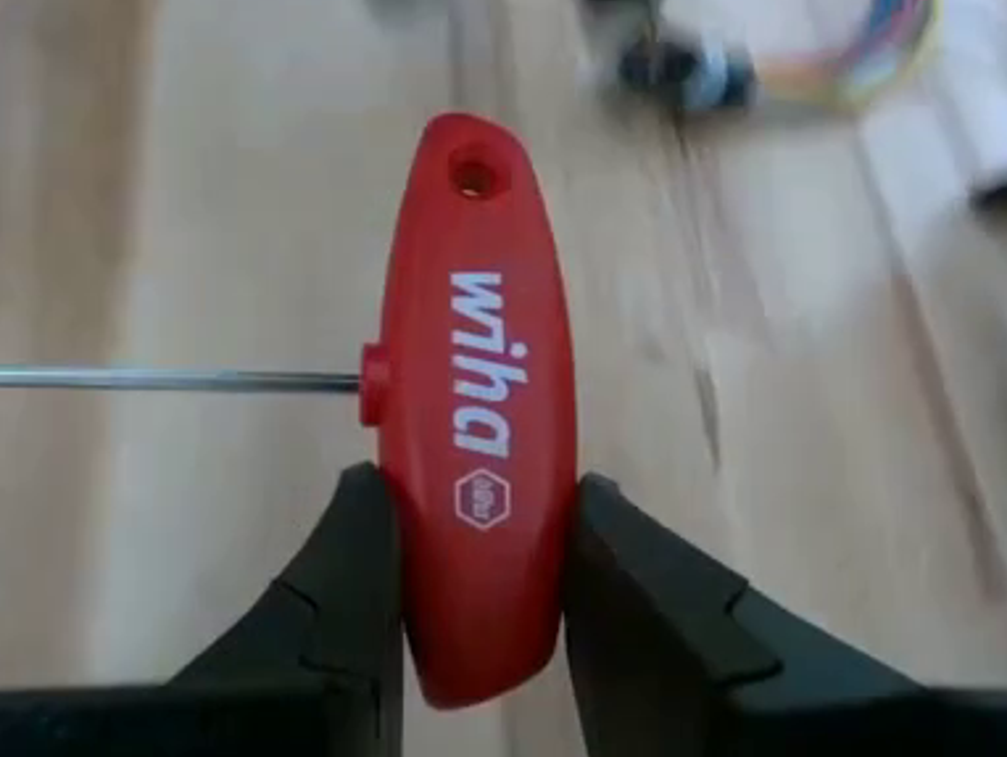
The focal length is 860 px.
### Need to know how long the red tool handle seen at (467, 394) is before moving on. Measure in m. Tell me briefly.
0.071 metres or so.

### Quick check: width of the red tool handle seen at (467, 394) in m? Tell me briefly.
Looks like 0.026 metres.

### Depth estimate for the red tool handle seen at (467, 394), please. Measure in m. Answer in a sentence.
That's 0.101 metres.

